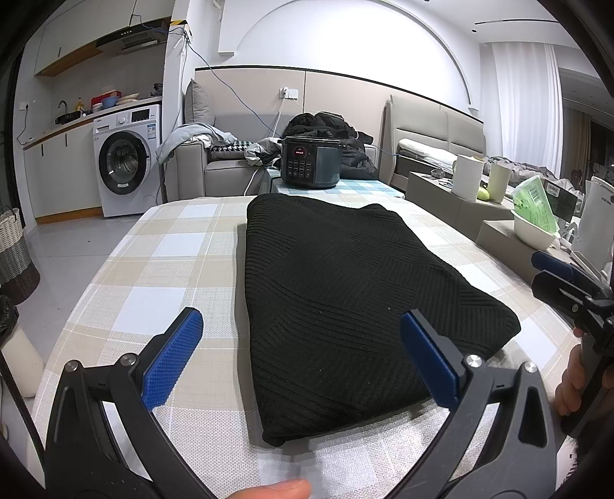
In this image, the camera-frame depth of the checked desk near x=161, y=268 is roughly 0.32 metres.
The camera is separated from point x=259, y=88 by 2.01 metres.
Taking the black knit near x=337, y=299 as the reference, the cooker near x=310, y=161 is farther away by 0.79 metres.
